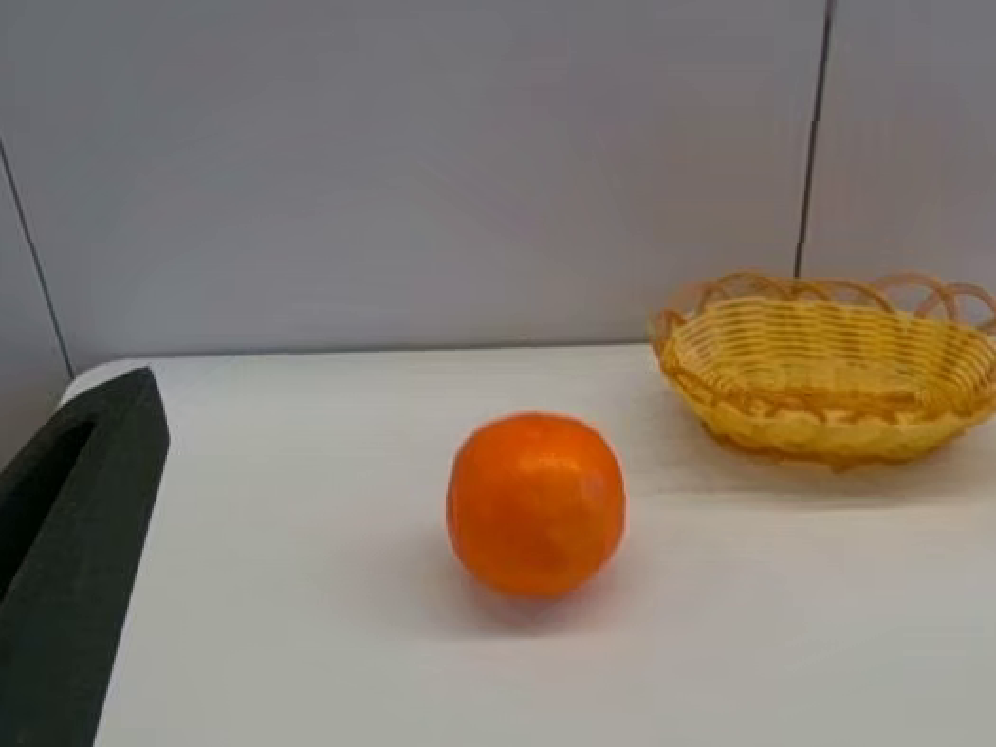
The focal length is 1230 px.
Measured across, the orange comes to 73 millimeters.
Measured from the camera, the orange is 488 millimeters away.
